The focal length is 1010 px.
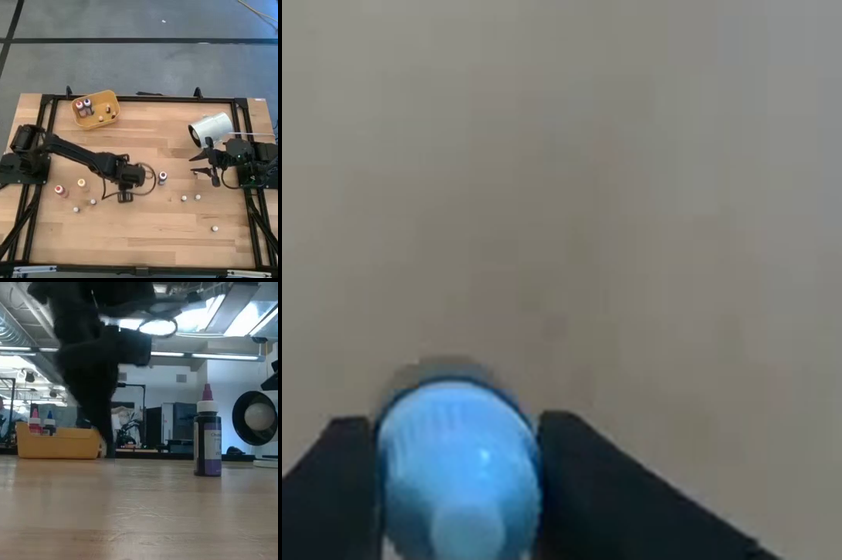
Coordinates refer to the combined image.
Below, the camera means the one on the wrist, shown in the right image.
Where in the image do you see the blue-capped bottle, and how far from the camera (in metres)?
(451, 480), 0.083 metres

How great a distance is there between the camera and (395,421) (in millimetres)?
96

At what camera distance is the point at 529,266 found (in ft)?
0.51

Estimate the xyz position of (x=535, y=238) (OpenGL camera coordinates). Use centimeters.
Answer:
(-0.5, 0.6, -15.5)

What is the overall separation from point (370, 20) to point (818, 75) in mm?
67

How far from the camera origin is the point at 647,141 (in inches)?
6.20

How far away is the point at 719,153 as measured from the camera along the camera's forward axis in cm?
15.9

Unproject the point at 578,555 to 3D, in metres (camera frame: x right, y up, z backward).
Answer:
(0.001, -0.022, -0.082)

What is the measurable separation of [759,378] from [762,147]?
3.4 centimetres

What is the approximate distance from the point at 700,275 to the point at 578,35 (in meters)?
0.04

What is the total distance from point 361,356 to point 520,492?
70 millimetres

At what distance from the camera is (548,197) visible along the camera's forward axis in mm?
155

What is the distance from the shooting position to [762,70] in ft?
0.53

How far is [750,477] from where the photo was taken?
16.0 centimetres

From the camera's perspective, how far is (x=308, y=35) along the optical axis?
0.488ft
